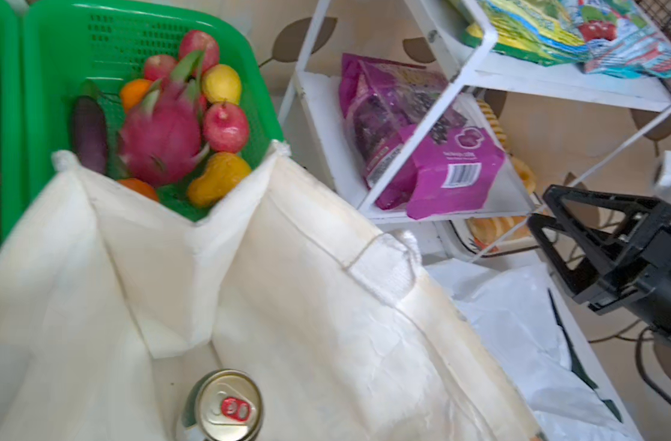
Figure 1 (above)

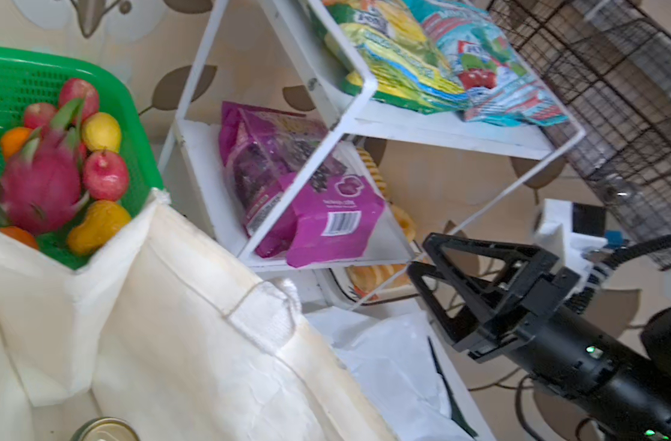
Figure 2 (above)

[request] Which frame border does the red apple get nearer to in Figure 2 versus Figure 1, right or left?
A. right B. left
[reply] B
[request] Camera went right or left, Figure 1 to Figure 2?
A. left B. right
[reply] B
